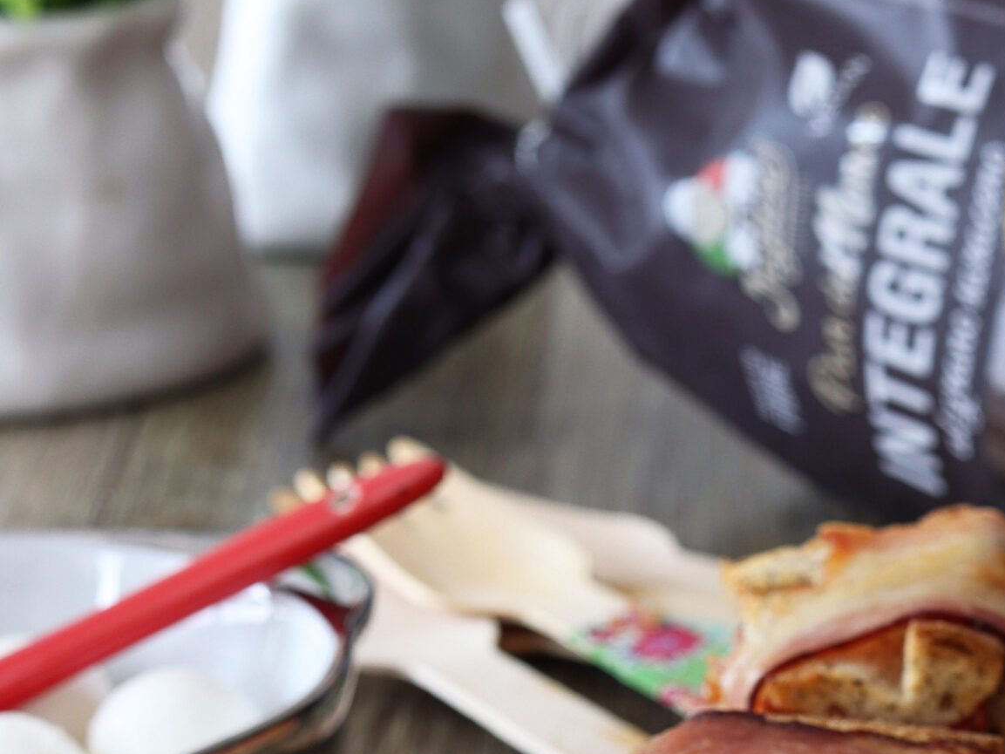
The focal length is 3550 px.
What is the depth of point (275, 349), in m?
1.154
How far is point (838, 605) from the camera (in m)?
0.741
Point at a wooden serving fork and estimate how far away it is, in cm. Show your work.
Location: (556, 578)
Opposite edges: (297, 476), (726, 641)
Size in pixels = sqrt((726 - 297)**2 + (641 - 476)**2) = 460 px
Real size ~ 11.8 cm
Depth = focal length * real size / size in pixels = 3550 * 11.8 / 460 = 91.1 cm
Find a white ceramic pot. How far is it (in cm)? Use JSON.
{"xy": [351, 44], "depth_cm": 113.8}
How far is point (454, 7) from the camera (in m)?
1.147
